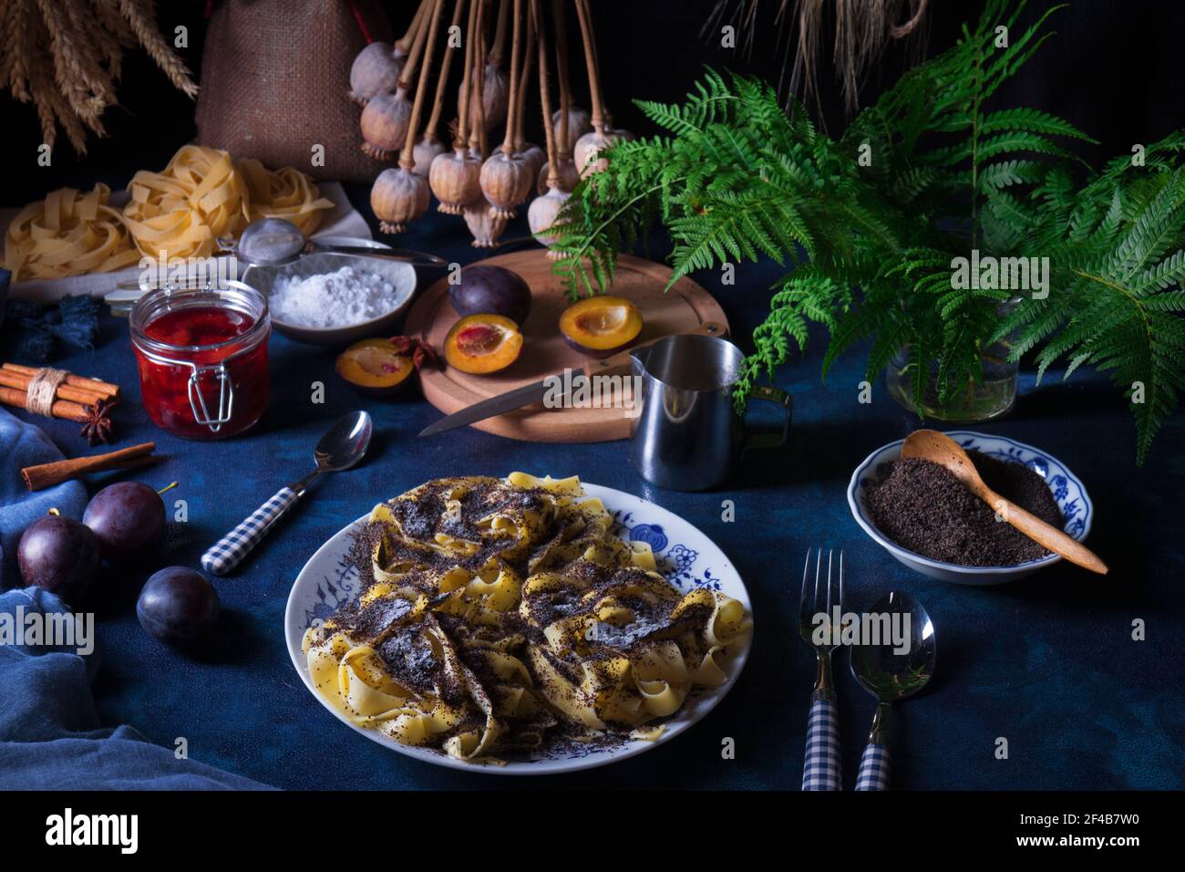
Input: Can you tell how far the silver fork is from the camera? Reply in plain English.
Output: Roughly 93.0 centimetres from the viewpoint.
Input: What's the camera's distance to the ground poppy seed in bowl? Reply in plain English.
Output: It's roughly 101.3 centimetres from the lens.
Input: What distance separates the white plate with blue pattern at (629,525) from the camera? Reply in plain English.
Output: Approximately 102.4 centimetres.
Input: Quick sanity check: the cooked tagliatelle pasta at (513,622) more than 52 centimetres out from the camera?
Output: yes
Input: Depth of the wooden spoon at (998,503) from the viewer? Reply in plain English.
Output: 100.7 centimetres from the camera.
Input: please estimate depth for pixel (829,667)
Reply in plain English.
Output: Around 94.1 centimetres.
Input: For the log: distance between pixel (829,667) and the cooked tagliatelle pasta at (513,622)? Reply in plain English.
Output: My estimate is 16.8 centimetres.
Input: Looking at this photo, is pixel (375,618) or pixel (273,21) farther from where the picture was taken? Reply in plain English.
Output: Pixel (273,21) is the more distant one.
